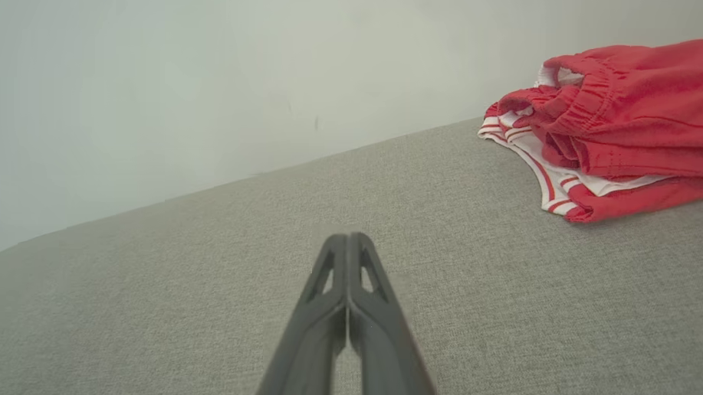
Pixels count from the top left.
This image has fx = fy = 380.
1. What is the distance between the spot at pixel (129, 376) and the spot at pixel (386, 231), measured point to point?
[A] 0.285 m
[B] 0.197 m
[B] 0.197 m
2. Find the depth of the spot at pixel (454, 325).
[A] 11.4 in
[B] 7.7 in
[B] 7.7 in
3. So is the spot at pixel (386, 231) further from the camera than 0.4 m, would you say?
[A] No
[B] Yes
[A] No
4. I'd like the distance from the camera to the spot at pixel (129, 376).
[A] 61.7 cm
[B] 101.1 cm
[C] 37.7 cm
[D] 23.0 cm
[D] 23.0 cm
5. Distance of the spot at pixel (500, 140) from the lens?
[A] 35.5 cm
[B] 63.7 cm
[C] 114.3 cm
[A] 35.5 cm
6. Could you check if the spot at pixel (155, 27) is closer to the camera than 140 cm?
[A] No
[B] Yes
[B] Yes
